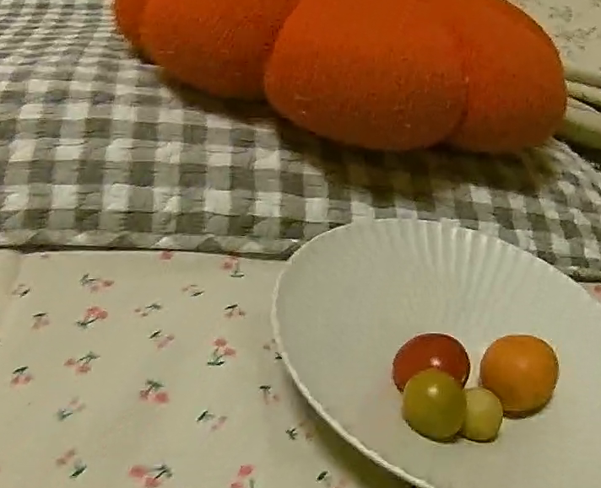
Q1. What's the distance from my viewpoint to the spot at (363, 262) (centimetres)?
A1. Roughly 35.4 cm from the viewpoint.

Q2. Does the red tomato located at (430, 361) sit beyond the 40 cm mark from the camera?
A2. no

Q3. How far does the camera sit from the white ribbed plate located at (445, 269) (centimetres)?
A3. It's 37.4 cm away.

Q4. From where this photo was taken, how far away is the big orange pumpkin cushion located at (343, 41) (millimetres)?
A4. Looks like 369 mm.

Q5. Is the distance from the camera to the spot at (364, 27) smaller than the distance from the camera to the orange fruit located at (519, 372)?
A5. no

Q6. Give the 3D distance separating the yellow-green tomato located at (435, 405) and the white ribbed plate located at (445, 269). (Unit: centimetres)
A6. Straight line: 12.5 cm.

